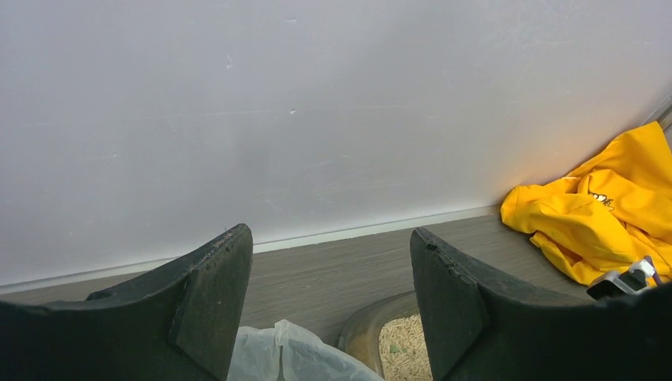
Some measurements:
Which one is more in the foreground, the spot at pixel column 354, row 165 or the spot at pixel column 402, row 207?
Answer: spot at pixel column 354, row 165
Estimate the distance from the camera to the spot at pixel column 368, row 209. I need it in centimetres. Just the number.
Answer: 57.4
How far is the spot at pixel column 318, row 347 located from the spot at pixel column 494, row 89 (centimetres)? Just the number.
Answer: 42.4
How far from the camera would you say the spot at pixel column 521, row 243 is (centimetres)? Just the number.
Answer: 62.4
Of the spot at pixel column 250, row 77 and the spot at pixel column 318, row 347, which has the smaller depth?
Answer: spot at pixel column 318, row 347
